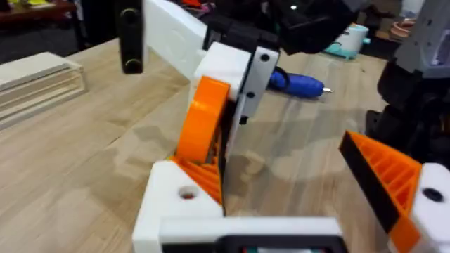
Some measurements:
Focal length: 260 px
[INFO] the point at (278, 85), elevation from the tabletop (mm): 23
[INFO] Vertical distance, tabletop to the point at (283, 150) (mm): 0
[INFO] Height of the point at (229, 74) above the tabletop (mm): 204
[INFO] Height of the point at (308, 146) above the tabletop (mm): 0
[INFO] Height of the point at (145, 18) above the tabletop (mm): 199
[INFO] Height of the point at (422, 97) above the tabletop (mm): 127
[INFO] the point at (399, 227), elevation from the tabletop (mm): 206
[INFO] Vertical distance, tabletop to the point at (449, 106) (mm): 124
